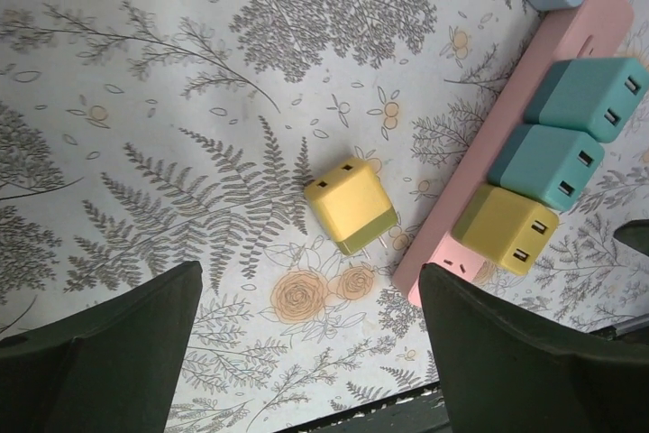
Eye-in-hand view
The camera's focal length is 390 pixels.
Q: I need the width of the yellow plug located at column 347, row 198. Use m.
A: Close to 0.041 meters.
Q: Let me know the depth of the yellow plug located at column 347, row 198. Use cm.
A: 22.0 centimeters or so.
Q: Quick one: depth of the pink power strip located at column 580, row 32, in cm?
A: It's roughly 23.2 centimeters from the lens.
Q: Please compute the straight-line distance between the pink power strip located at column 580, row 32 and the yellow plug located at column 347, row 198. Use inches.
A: It comes to 6.9 inches.
